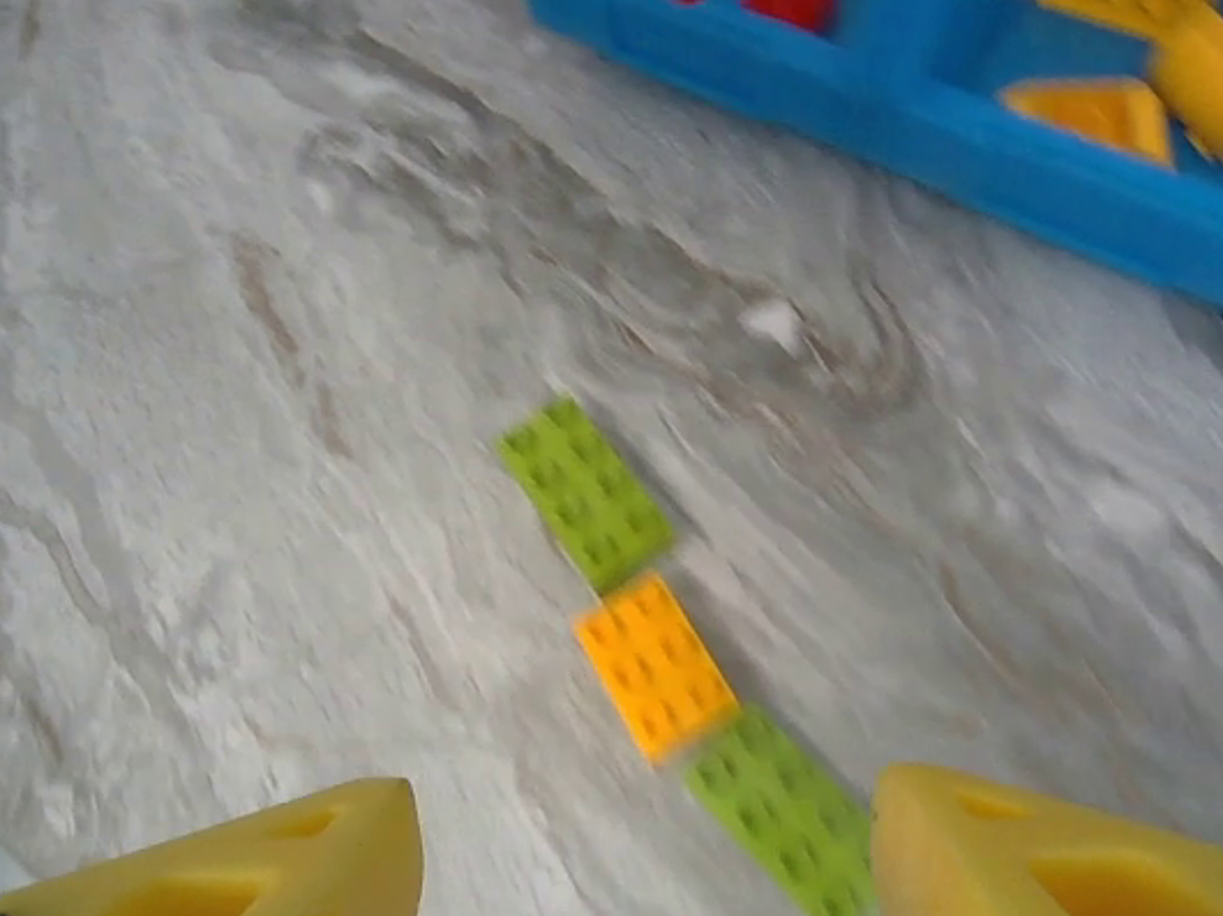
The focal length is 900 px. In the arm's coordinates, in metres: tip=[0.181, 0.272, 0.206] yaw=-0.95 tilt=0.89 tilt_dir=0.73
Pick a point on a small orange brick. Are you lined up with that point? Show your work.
Small orange brick: pixel (663, 679)
Where the gripper would land if lowered straight down: (730, 868)
Error right in the picture ≈ -0.016 m
Error up in the picture ≈ 0.052 m
Picture right, in the arm's axes = (cos(yaw), sin(yaw)) = (cos(-0.95), sin(-0.95)) = (0.582, -0.813)
Picture up, in the arm's axes = (-sin(yaw), cos(yaw)) = (0.813, 0.582)
Move = error right × picture right + error up × picture up = -0.016 × (0.582, -0.813) + 0.052 × (0.813, 0.582) = (0.033, 0.043) m
New position = tip + move = (0.181, 0.272) + (0.033, 0.043) = (0.214, 0.315) m
Length of the move = √(0.033² + 0.043²) = 0.054 m
Lined up (within 0.02 m)? 0.054 ≥ 0.02, so no
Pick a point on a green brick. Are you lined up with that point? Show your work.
Green brick: pixel (601, 515)
Where the gripper would land if lowered straight down: (730, 868)
Error right in the picture ≈ -0.035 m
Error up in the picture ≈ 0.105 m
Picture right, in the arm's axes = (cos(yaw), sin(yaw)) = (cos(-0.95), sin(-0.95)) = (0.582, -0.813)
Picture up, in the arm's axes = (-sin(yaw), cos(yaw)) = (0.813, 0.582)
Move = error right × picture right + error up × picture up = -0.035 × (0.582, -0.813) + 0.105 × (0.813, 0.582) = (0.065, 0.090) m
New position = tip + move = (0.181, 0.272) + (0.065, 0.090) = (0.246, 0.362) m
Length of the move = √(0.065² + 0.090²) = 0.111 m
Lined up (within 0.02 m)? 0.111 ≥ 0.02, so no
